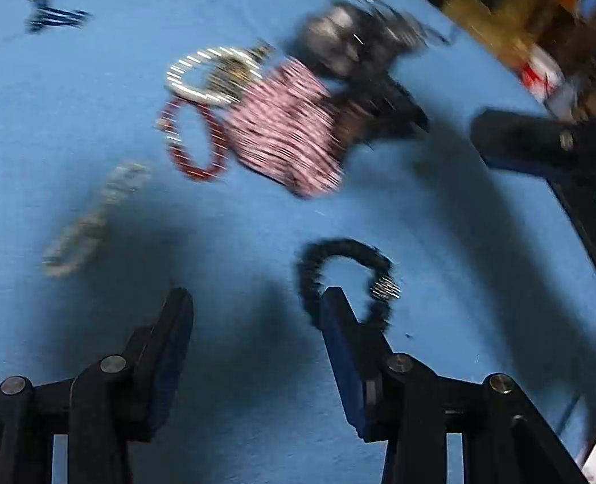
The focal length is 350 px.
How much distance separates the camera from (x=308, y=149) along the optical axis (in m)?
0.190

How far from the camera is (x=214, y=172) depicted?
0.652 ft

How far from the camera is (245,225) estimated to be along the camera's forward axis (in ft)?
0.619

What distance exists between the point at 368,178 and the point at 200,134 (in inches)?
4.43

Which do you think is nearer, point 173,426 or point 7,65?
point 173,426

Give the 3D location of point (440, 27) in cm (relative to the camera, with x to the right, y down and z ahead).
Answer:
(20.1, -27.7, 37.7)

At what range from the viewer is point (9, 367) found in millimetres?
122

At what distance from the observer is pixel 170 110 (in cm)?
21.3

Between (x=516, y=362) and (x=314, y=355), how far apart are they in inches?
5.44

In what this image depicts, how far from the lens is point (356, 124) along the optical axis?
0.181 metres

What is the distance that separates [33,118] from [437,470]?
283 millimetres

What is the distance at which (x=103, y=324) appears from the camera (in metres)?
0.147

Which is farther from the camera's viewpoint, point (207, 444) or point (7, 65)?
point (7, 65)

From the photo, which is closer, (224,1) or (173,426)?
(173,426)

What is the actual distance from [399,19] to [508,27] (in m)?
1.811

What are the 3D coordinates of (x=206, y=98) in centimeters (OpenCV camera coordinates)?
(-6.0, -9.5, 21.4)

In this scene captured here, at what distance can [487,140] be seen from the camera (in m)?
0.115
